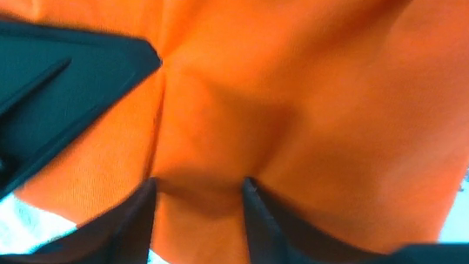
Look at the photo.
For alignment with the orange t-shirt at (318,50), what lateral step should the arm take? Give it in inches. 1.6 in right
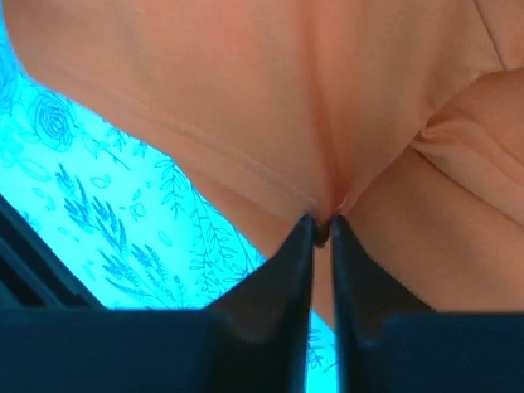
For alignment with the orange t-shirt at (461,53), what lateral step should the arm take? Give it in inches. 1.5 in right
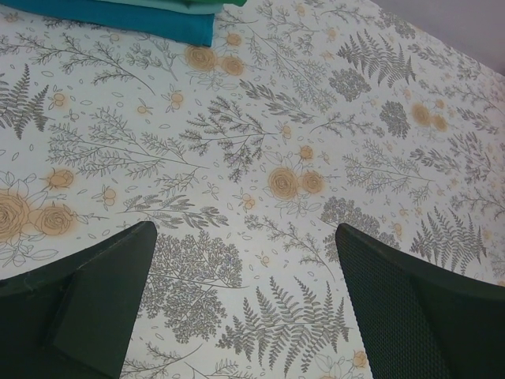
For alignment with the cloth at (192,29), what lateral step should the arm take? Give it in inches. 2.5 in left
